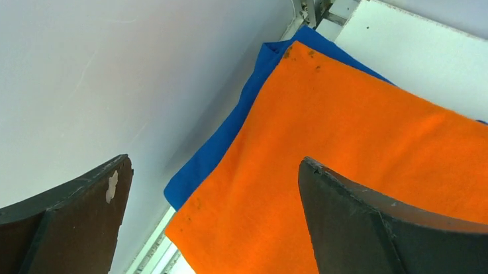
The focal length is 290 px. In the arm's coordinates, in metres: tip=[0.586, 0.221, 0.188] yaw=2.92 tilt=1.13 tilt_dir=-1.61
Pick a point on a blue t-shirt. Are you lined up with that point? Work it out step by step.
Blue t-shirt: at (221, 134)
Going straight down, the gripper lands at: (255, 175)
Gap right in the image ≈ -0.032 m
Gap up in the image ≈ 0.039 m
Image right, in the arm's axes = (cos(yaw), sin(yaw)) = (cos(2.92), sin(2.92)) = (-0.976, 0.220)
Image up, in the arm's axes = (-sin(yaw), cos(yaw)) = (-0.220, -0.976)
Move = gap right × image right + gap up × image up = -0.032 × (-0.976, 0.220) + 0.039 × (-0.220, -0.976) = (0.023, -0.045) m
New position = tip + move = (0.586, 0.221) + (0.023, -0.045) = (0.609, 0.176) m
Distance to move = √(0.023² + (-0.045)²) = 0.051 m
Lined up (within 0.02 m)? 0.051 ≥ 0.02, so no
